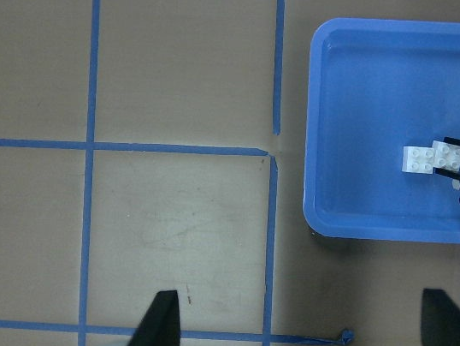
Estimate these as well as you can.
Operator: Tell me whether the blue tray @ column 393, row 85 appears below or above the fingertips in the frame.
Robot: above
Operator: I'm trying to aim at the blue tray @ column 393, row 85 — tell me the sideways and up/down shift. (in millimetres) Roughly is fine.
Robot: right by 142, up by 102
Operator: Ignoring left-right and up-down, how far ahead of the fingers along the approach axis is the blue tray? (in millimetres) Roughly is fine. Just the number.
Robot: 365
